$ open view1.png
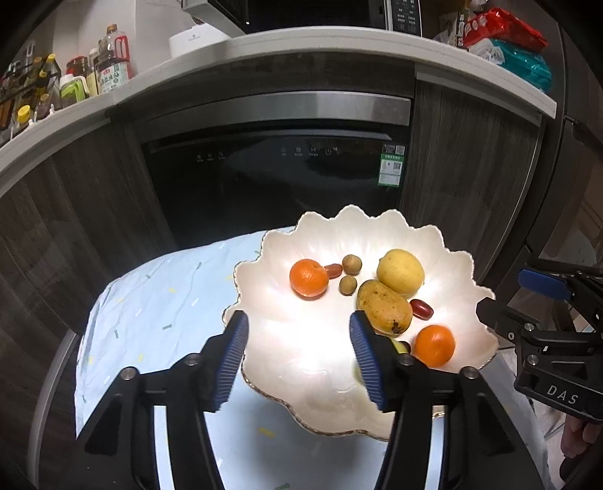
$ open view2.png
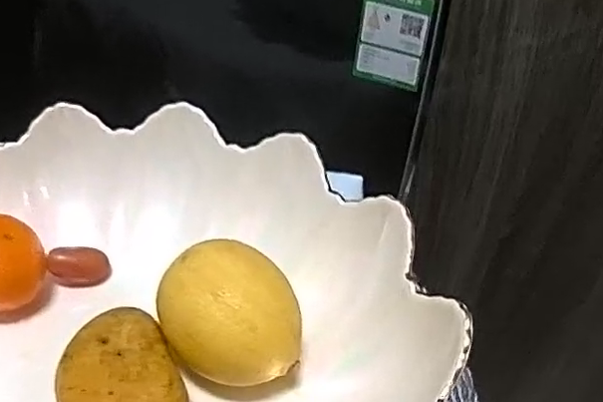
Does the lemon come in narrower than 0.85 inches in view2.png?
No
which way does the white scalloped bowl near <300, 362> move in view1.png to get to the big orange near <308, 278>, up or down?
Up
